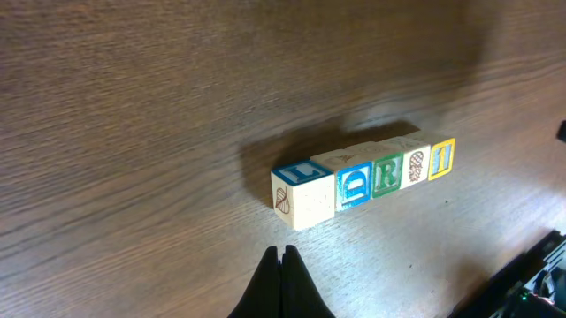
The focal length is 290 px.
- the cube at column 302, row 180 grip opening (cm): 3.9
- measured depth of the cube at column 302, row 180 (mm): 169
